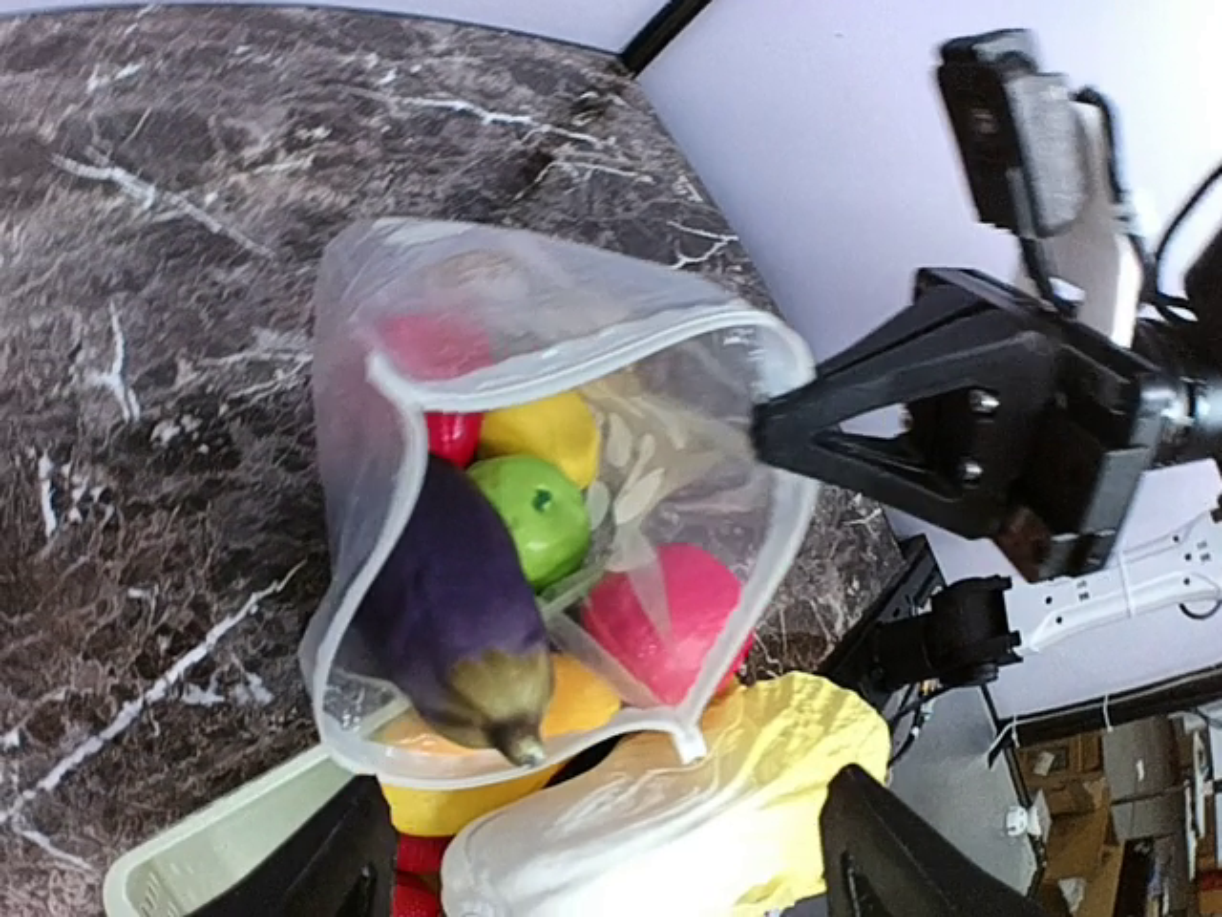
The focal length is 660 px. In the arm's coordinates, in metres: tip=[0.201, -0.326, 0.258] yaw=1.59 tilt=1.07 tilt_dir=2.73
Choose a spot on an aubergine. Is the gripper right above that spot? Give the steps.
Aubergine: pixel (447, 621)
Where the gripper would land: (305, 781)
Gap right in the picture ~ 0.014 m
Gap up in the picture ~ 0.054 m
Picture right, in the arm's axes = (cos(yaw), sin(yaw)) = (cos(1.59), sin(1.59)) = (-0.019, 1.000)
Picture up, in the arm's axes = (-sin(yaw), cos(yaw)) = (-1.000, -0.019)
Move = gap right * picture right + gap up * picture up = 0.014 * (-0.019, 1.000) + 0.054 * (-1.000, -0.019) = (-0.054, 0.013) m
New position = tip + move = (0.201, -0.326) + (-0.054, 0.013) = (0.147, -0.313) m
Length of the move = sqrt((-0.054)**2 + 0.013**2) = 0.056 m
Lined up (within 0.02 m)? 0.056 >= 0.02, so no
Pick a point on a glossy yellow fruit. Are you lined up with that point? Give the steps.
Glossy yellow fruit: pixel (554, 428)
Where the gripper would land: (305, 781)
Gap right in the picture ~ 0.100 m
Gap up in the picture ~ 0.192 m
Picture right, in the arm's axes = (cos(yaw), sin(yaw)) = (cos(1.59), sin(1.59)) = (-0.019, 1.000)
Picture up, in the arm's axes = (-sin(yaw), cos(yaw)) = (-1.000, -0.019)
Move = gap right * picture right + gap up * picture up = 0.100 * (-0.019, 1.000) + 0.192 * (-1.000, -0.019) = (-0.194, 0.096) m
New position = tip + move = (0.201, -0.326) + (-0.194, 0.096) = (0.007, -0.230) m
Length of the move = sqrt((-0.194)**2 + 0.096**2) = 0.216 m
Lined up (within 0.02 m)? 0.216 >= 0.02, so no
